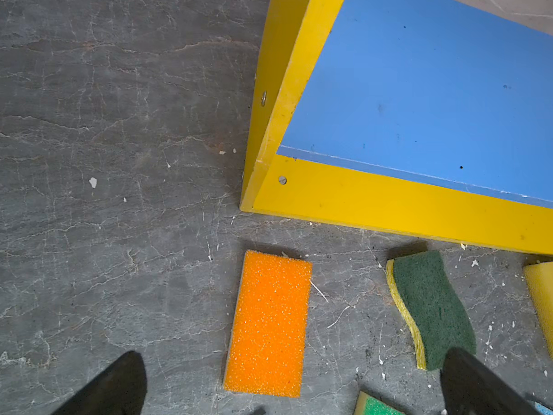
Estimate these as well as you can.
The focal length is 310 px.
<question>Say the depth of the orange sponge. Don't use digits.</question>
<answer>Two hundred seventy-eight millimetres.</answer>
<question>How wide must the gripper open to fit around the orange sponge? Don't use digits.</question>
<answer>Sixty-nine millimetres.</answer>
